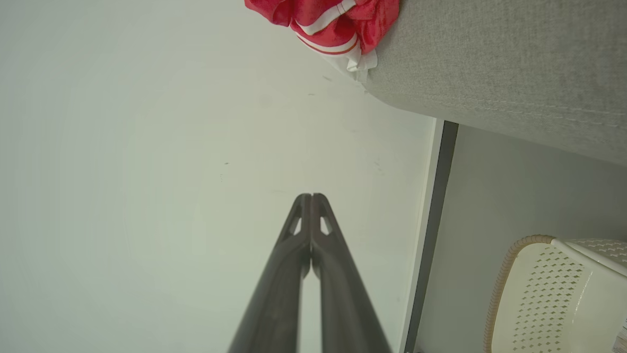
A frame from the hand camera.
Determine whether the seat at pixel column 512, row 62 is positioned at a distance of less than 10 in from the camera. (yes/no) Yes
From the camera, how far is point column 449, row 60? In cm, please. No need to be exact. 20 cm from the camera.
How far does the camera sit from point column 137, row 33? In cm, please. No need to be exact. 52 cm or so.
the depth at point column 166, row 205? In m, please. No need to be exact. The depth is 0.66 m.
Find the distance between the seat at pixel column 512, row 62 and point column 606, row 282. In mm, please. 438 mm or so.
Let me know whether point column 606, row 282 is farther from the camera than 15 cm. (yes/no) Yes
